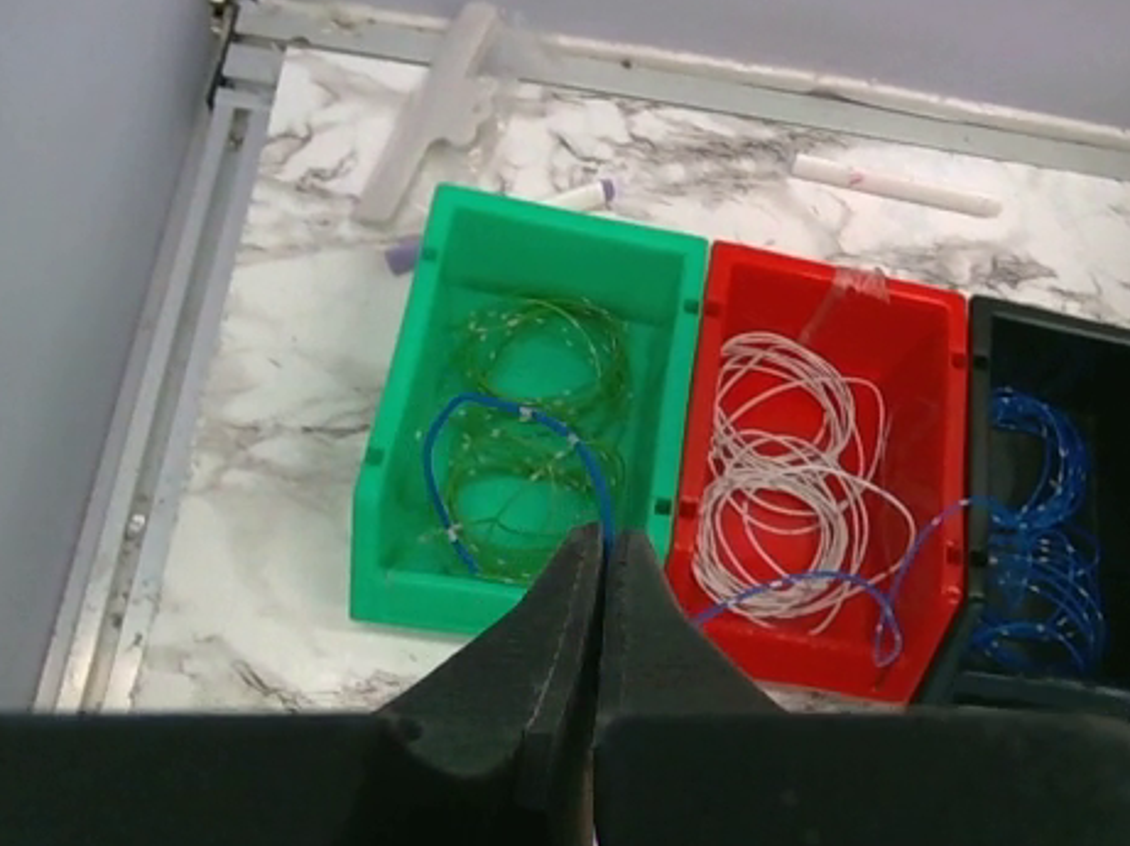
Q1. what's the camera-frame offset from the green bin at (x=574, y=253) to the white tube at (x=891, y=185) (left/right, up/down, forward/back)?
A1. Right by 16.9 centimetres, then up by 5.9 centimetres, then forward by 11.3 centimetres

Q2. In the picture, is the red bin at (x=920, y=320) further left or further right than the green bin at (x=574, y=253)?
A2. Right

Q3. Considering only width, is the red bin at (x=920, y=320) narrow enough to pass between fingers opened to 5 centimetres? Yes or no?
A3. No

